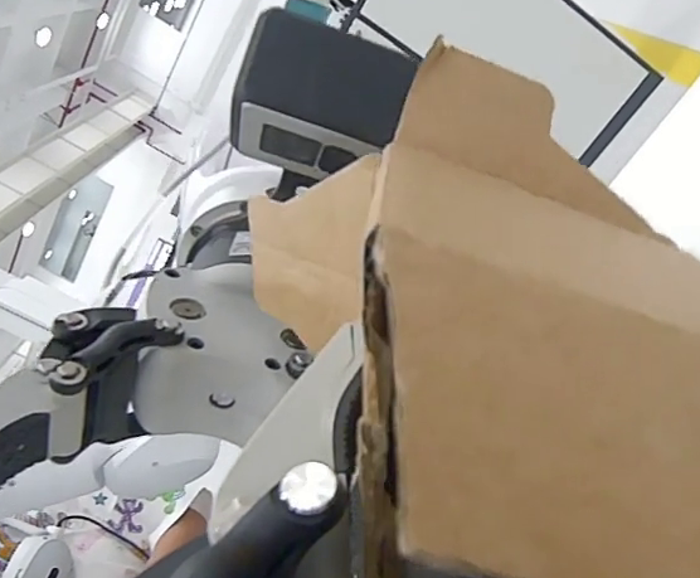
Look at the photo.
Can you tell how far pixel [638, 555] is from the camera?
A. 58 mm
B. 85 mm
A
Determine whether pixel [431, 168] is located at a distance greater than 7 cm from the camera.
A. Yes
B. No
A
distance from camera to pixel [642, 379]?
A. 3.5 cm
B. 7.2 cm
B
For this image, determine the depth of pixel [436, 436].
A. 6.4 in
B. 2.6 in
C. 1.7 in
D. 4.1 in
B
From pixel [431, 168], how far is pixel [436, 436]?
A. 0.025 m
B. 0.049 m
B
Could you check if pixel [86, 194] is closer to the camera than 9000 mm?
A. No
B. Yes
B
